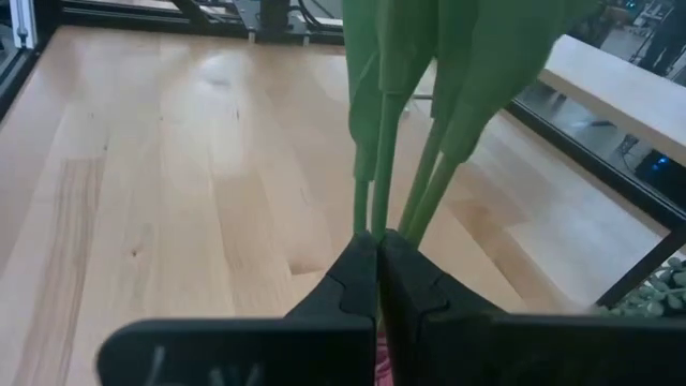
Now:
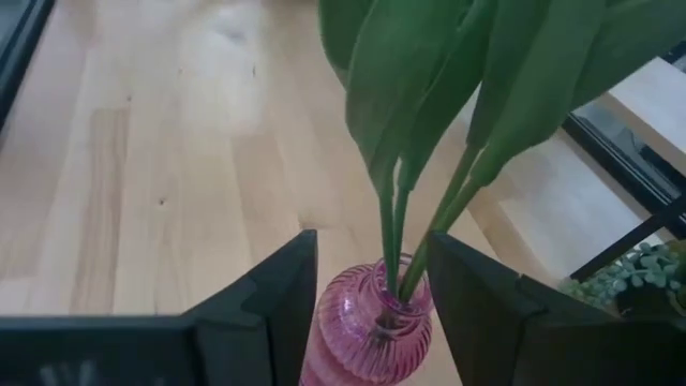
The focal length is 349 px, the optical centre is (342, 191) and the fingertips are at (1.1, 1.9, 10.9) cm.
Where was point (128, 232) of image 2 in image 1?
[93, 288]
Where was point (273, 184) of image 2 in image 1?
[260, 227]
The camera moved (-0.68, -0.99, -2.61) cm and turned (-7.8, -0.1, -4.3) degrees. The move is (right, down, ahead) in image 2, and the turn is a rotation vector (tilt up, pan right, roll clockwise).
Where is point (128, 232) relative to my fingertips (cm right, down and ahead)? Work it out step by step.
Same point in image 1: (93, 288)
Lens distortion: small
With the camera's turn undone = (93, 288) rotated by (7.8, 0.1, 4.3) degrees = (95, 220)
Shift in x = 95 - 128 = -33 px
Pixels from centre = 95 - 342 = -247 px
Depth = (focal length * move right - pixels from centre * move ahead) / shift = (349 * (-0.68) - (-247) * (-2.61)) / (-33) = (-237.32 - 644.67) / (-33) = -881.99 / (-33) = 26.7 cm
Right of the camera = (x - centre x) * depth / focal length = (128 - 342) * 26.7 / 349 = -16.4 cm
Down from the camera = (y - centre y) * depth / focal length = (232 - 191) * 26.7 / 349 = 3.1 cm
Offset = (right, down, depth) - fingertips = (-16.4, 3.1, 26.7) - (1.1, 1.9, 10.9) = (-17.5, 1.2, 15.8) cm
Between the fingers? no
